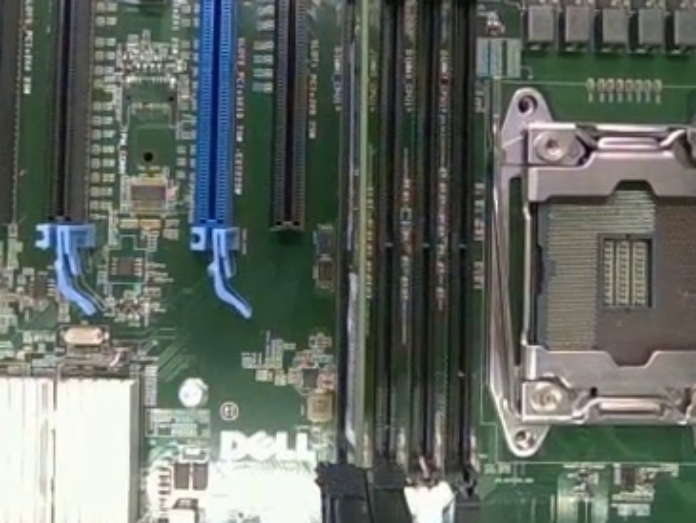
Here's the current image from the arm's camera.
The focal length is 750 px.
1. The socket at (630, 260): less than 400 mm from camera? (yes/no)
Yes
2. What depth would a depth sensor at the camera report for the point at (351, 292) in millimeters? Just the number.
213
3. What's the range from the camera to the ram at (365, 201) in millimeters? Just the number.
193
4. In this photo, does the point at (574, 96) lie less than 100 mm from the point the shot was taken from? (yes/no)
No
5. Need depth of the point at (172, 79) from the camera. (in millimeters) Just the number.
210
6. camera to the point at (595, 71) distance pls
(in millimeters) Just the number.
215
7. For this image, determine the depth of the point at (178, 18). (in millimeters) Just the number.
209
